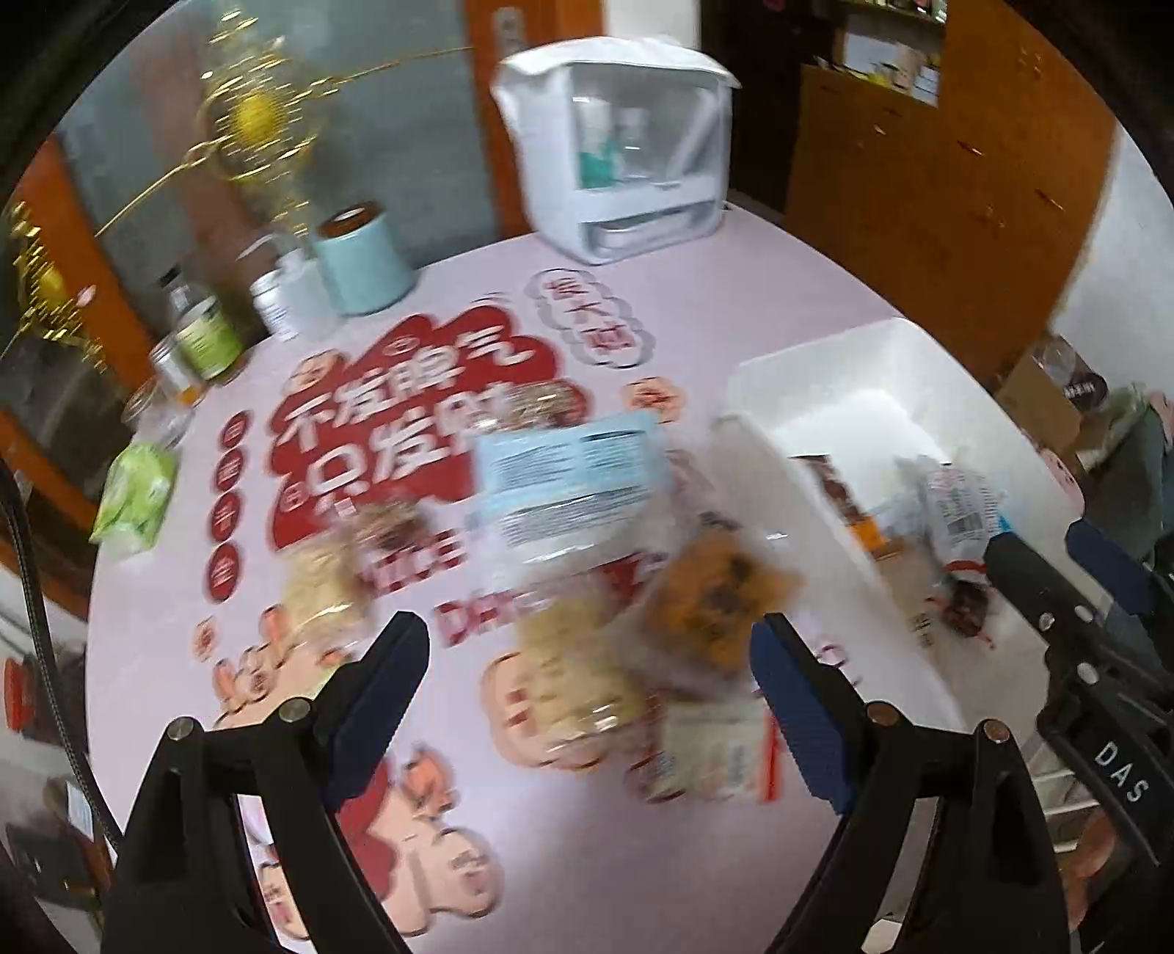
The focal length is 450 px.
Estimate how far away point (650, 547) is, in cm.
30.3
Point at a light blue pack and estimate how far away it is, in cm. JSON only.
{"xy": [569, 470], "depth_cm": 32.4}
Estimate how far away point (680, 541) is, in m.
0.275
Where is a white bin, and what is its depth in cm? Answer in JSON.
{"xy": [844, 374], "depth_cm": 35.3}
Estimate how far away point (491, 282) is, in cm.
53.1
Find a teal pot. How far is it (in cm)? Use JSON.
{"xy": [364, 260], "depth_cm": 46.1}
